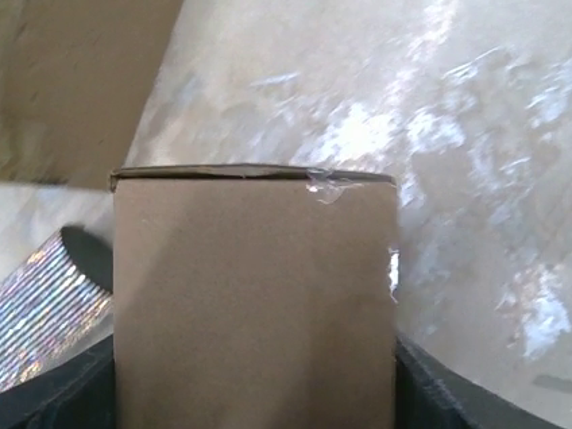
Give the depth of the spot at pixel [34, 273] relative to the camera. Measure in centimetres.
approximately 19.8 cm
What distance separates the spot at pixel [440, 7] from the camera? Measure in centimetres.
approximately 20.1 cm
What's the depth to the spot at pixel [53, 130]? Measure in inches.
approximately 6.9 in
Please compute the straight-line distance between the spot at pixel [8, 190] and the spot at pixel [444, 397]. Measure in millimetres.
approximately 221 mm
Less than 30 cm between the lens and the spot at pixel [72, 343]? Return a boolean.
true
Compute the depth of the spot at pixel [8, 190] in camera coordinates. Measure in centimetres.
approximately 24.3 cm
